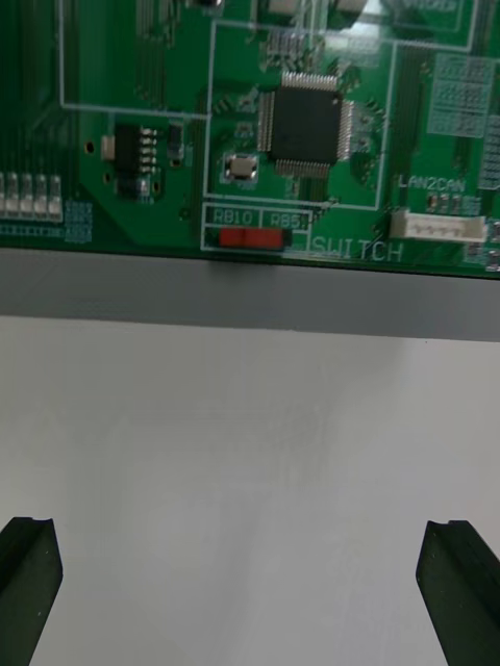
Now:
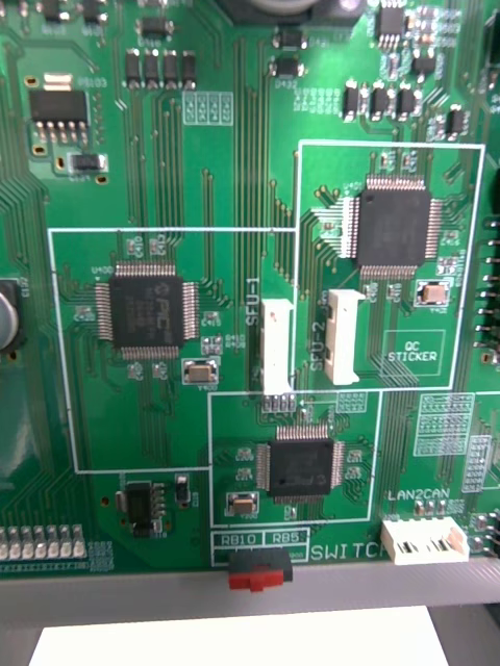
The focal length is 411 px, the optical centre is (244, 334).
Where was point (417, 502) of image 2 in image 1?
[429, 193]
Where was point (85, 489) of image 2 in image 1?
[70, 129]
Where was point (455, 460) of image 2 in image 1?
[472, 145]
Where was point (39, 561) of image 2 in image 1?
[8, 221]
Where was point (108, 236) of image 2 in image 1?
out of view
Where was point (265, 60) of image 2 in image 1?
out of view
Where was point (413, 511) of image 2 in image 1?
[425, 205]
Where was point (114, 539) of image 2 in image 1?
[95, 200]
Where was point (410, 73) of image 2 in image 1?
out of view
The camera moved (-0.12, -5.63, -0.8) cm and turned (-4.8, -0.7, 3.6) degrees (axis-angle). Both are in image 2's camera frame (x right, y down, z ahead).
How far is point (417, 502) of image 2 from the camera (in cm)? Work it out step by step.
In image 1: (429, 193)
Lens distortion: small
Without the rotation = (429, 193) rotated by (4.8, 0.7, -3.6) degrees = (431, 140)
Disparity in y = 140 - 502 = -362 px
Pixels from centre = 140 - 334 = -194 px
Depth = (focal length * move down - pixels from centre * move ahead) / disparity = (411 * (-5.63) - (-194) * (-0.8)) / (-362) = (-2313.93 - 155.2) / (-362) = -2469.13 / (-362) = 6.8 cm
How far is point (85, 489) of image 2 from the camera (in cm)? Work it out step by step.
In image 1: (70, 129)
Lens distortion: small
Without the rotation = (70, 129) rotated by (4.8, 0.7, -3.6) degrees = (54, 97)
Disparity in y = 97 - 489 = -392 px
Pixels from centre = 97 - 334 = -237 px
Depth = (focal length * move down - pixels from centre * move ahead) / disparity = (411 * (-5.63) - (-237) * (-0.8)) / (-392) = (-2313.93 - 189.6) / (-392) = -2503.53 / (-392) = 6.4 cm
